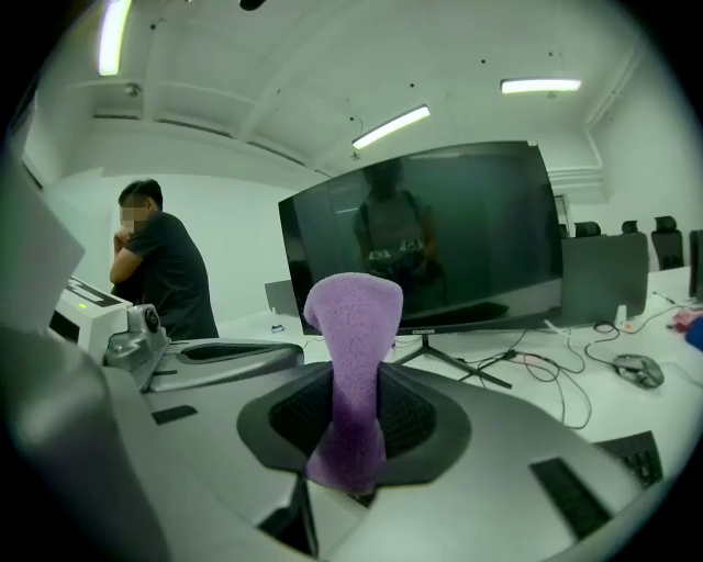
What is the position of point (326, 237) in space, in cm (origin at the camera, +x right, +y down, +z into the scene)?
(-6.2, -9.7, 35.8)

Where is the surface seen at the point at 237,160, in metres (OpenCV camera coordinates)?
(-1.828, -1.887, 1.930)

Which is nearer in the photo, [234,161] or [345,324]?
[345,324]

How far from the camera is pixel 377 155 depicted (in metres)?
2.95

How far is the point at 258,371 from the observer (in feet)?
0.28

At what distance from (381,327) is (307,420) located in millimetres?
71

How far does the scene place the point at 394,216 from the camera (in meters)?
0.30

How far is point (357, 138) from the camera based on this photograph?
2002 millimetres

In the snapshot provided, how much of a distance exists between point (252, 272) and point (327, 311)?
2.35 metres

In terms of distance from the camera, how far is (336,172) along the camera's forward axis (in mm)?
3561

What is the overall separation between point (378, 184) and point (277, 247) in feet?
7.89

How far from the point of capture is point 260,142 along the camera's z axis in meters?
2.15

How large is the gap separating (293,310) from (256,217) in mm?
1881

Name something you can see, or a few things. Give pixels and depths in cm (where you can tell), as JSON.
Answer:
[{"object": "person", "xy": [165, 274]}, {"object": "cloth", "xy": [353, 369], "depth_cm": 9.6}]

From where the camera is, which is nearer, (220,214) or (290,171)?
(220,214)

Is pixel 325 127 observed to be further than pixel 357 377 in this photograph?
Yes

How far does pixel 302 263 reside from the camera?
393 millimetres

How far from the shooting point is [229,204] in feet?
6.01
